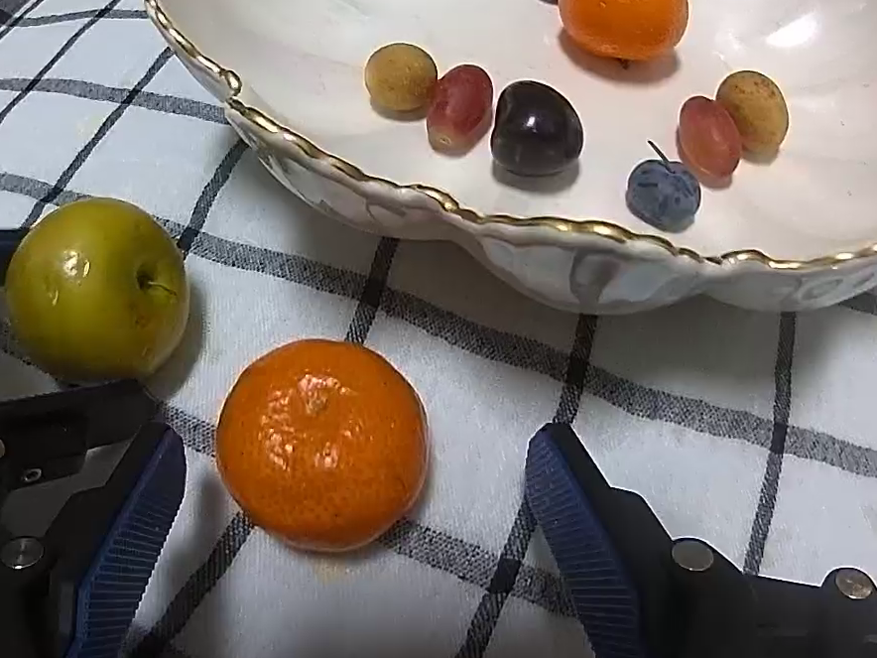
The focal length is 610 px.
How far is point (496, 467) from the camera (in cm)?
13.5
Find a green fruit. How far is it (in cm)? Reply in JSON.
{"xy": [94, 287], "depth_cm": 12.8}
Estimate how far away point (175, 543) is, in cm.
13.1
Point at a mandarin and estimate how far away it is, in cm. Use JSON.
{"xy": [320, 449], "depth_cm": 11.0}
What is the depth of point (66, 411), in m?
0.123
